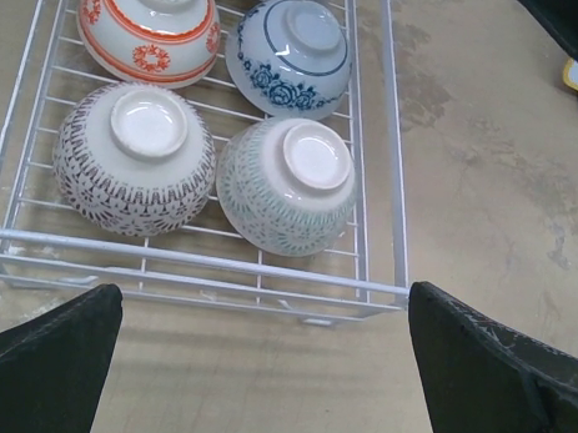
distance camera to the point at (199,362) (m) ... 0.371
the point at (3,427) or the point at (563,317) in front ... point at (3,427)
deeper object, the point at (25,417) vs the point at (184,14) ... point at (184,14)
